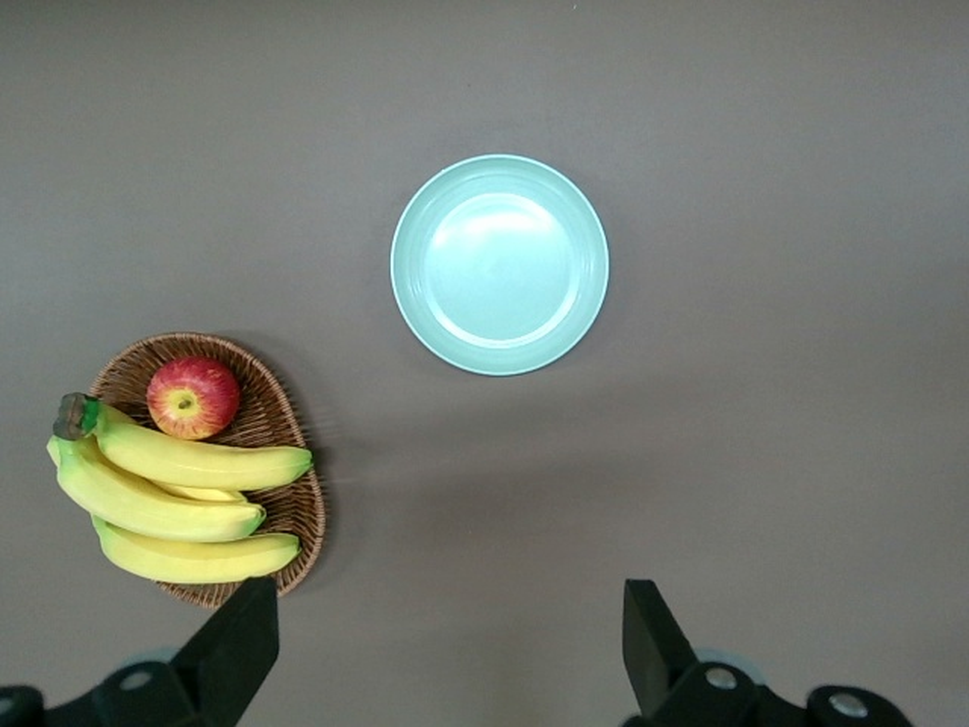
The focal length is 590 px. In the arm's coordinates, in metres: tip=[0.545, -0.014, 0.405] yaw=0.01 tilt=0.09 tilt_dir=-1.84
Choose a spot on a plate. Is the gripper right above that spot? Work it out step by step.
Plate: at (500, 250)
Spot straight below the gripper: (488, 363)
Error right in the picture ≈ 0.013 m
Error up in the picture ≈ 0.103 m
Picture right, in the arm's axes = (cos(yaw), sin(yaw)) = (cos(0.01), sin(0.01)) = (1.000, 0.010)
Picture up, in the arm's axes = (-sin(yaw), cos(yaw)) = (-0.010, 1.000)
Move = error right · picture right + error up · picture up = 0.013 · (1.000, 0.010) + 0.103 · (-0.010, 1.000) = (0.012, 0.103) m
Target = tip + move = (0.545, -0.014) + (0.012, 0.103) = (0.557, 0.089) m
Distance to move = √(0.012² + 0.103²) = 0.104 m
Lined up (within 0.02 m)? 0.104 ≥ 0.02, so no
